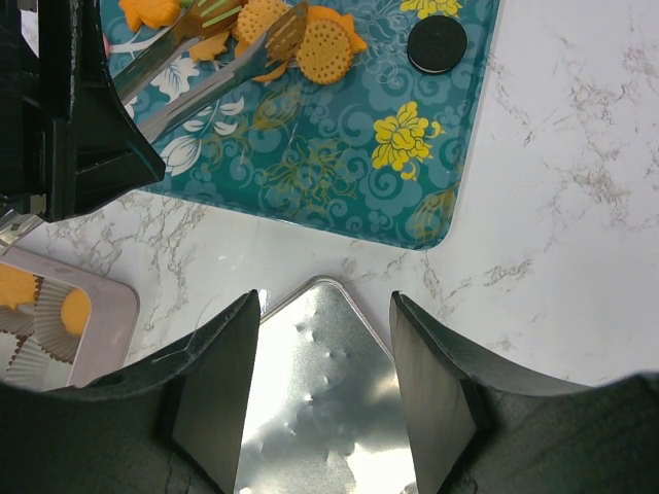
[request] Express the location of the round orange cookie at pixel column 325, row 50 relative to the camera as a 3D vector in cm, with the axes being x right, y down, z forward.
[reply] (-0.1, -15.7, 31.9)
